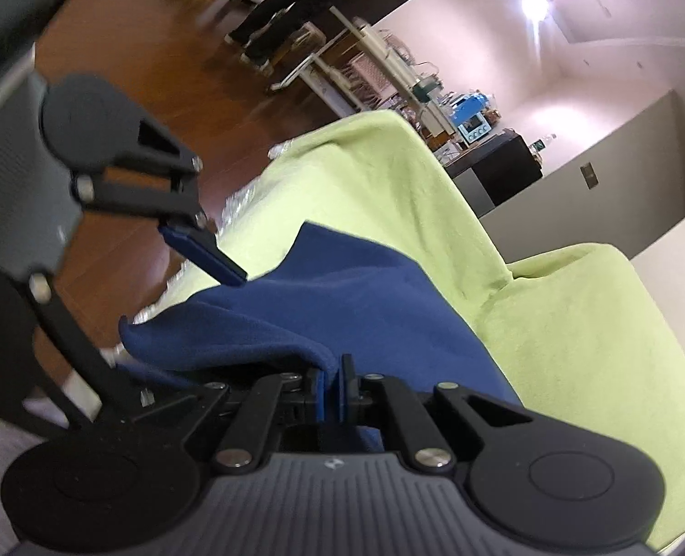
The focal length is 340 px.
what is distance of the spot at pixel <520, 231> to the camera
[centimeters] 206.2 centimeters
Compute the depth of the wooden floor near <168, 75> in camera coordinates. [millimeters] 1277 millimeters
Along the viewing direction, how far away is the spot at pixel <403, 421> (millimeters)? 70 millimeters
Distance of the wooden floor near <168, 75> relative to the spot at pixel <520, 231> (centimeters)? 231.9 centimeters
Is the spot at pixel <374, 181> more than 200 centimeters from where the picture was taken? nope
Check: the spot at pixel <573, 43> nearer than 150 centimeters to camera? nope
